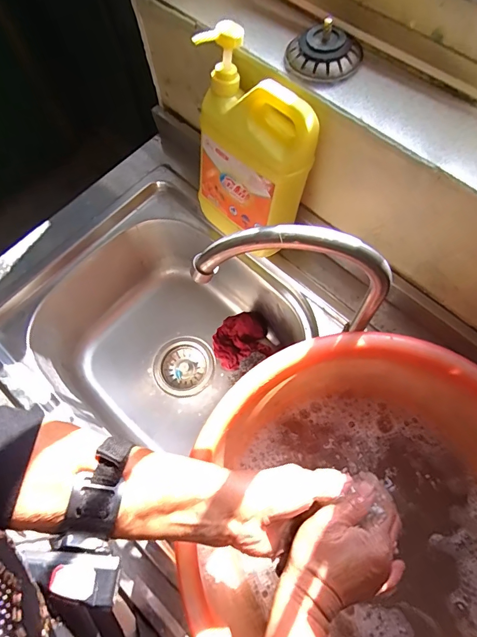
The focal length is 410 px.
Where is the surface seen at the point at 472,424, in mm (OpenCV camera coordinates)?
(261, 118, 460)

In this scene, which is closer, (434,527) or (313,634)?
(313,634)

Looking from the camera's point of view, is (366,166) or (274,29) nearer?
(366,166)

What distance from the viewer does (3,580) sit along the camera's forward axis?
0.770ft

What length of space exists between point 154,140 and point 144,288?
0.862 feet

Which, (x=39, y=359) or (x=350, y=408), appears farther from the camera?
(x=39, y=359)

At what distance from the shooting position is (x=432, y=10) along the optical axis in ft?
1.219

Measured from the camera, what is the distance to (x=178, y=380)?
0.768 metres

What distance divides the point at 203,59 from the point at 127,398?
53.8 cm

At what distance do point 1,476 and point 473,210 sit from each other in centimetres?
44.7

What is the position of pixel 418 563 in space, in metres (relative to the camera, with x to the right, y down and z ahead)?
(0.196, 0.268, 0.451)

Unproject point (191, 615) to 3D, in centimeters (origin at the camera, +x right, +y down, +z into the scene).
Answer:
(-4.3, 26.8, 37.4)

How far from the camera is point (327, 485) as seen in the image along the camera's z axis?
1.146 feet

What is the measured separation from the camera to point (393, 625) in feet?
1.434

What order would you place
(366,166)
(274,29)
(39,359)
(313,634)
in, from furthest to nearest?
1. (39,359)
2. (274,29)
3. (366,166)
4. (313,634)

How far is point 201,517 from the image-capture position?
31.4 cm

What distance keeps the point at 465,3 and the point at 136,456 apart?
46.5cm

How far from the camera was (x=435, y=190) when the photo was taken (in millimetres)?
405

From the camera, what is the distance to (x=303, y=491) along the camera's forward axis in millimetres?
334

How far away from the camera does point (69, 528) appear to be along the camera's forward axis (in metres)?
0.296

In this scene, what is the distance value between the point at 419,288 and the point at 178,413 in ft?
1.437

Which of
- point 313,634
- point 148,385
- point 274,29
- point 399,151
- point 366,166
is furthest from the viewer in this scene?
point 148,385

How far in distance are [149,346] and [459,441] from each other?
1.714 ft
